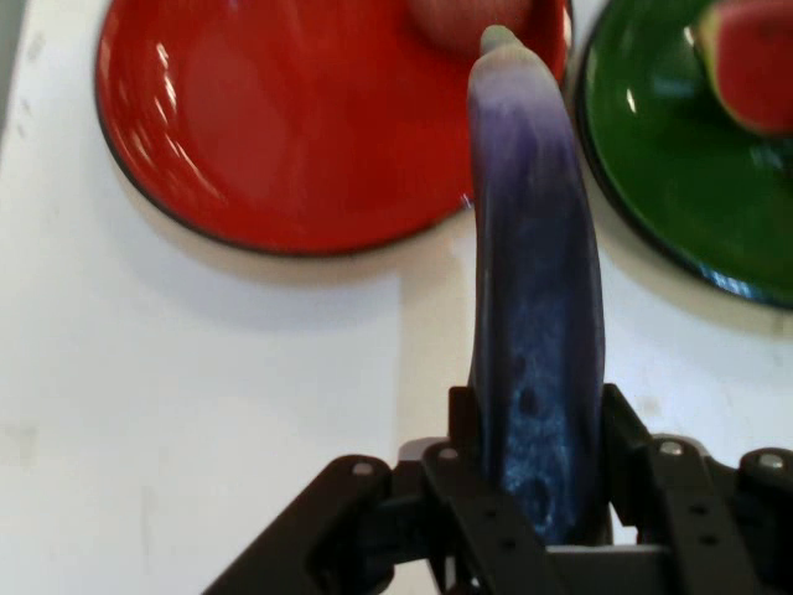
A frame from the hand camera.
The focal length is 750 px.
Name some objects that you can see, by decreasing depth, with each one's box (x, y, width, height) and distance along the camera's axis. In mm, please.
1. red plate: [95, 0, 472, 254]; 401 mm
2. green plate: [576, 0, 217, 307]; 359 mm
3. red watermelon slice: [696, 0, 97, 136]; 311 mm

